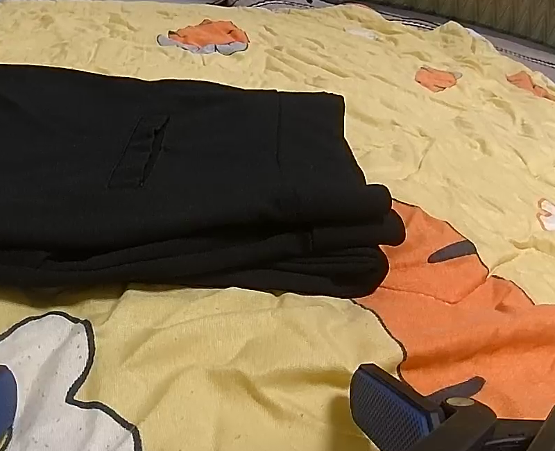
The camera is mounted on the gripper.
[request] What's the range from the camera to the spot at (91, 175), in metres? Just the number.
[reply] 0.213
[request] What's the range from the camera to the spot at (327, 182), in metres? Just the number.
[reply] 0.215
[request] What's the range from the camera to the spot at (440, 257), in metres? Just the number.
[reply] 0.229
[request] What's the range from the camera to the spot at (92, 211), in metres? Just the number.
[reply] 0.190
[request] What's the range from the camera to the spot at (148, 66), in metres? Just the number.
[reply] 0.388
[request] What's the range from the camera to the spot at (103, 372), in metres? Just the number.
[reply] 0.157
